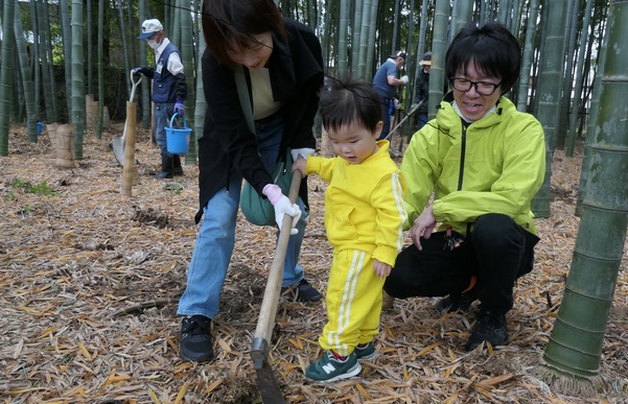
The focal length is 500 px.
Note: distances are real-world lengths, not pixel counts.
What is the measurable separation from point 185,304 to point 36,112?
667 centimetres

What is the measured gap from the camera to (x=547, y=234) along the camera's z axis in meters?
3.70

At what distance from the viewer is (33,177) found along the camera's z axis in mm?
5019

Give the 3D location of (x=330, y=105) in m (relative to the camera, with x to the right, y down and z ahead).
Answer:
(0.06, -0.32, 1.67)

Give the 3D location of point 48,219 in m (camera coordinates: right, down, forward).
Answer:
(-1.84, 0.12, 3.41)

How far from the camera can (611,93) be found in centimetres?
150

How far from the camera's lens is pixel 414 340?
202cm

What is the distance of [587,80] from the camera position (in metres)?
13.3

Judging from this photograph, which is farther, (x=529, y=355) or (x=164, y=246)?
(x=164, y=246)

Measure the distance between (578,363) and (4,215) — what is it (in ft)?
11.6

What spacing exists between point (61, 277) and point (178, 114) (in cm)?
274

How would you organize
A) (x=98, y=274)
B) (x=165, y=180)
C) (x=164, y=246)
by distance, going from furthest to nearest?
(x=165, y=180) > (x=164, y=246) > (x=98, y=274)

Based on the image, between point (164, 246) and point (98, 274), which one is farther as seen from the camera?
point (164, 246)

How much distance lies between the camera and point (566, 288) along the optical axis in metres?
1.69

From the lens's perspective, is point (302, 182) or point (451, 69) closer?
point (451, 69)

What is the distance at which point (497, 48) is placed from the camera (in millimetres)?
1789

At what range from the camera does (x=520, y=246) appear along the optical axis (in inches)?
72.3

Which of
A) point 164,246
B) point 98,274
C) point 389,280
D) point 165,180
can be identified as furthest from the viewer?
point 165,180

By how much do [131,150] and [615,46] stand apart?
3721 millimetres

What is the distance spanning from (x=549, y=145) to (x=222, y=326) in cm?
306

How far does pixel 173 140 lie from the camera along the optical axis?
473cm

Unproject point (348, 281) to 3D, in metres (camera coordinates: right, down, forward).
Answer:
(0.12, 0.27, 1.68)

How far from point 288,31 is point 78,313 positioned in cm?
150
